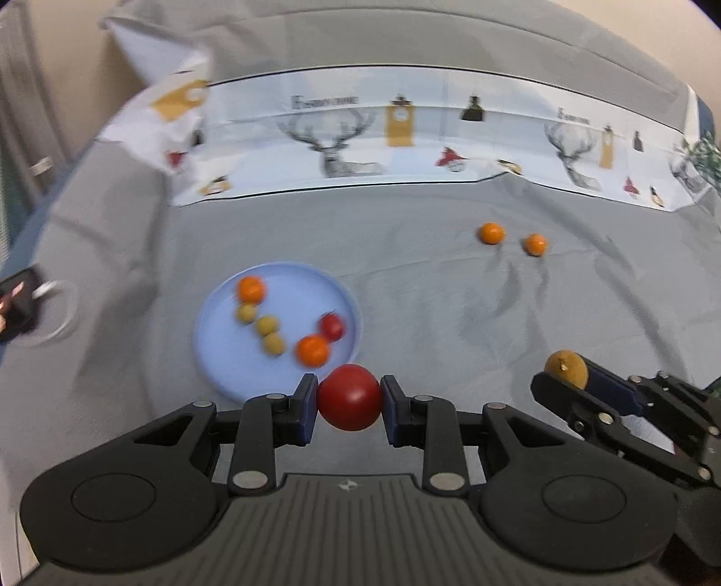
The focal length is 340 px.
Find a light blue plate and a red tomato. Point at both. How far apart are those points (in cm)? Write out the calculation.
Light blue plate: pixel (216, 325), depth ~ 39.1 cm
Red tomato: pixel (349, 397), depth ~ 12.7 cm
Gap in the image plane ~ 16.6 cm
Depth gap = 39.1 - 12.7 = 26.4 cm
Distance = sqrt(gap in the image plane**2 + depth gap**2) = sqrt(16.6**2 + 26.4**2) = 31.2 cm
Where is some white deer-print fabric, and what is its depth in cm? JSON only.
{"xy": [343, 149], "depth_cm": 63.9}
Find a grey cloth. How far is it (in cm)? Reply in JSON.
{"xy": [451, 307], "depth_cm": 43.9}
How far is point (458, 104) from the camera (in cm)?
59.9
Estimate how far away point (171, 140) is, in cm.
48.0
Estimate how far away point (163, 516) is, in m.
0.045
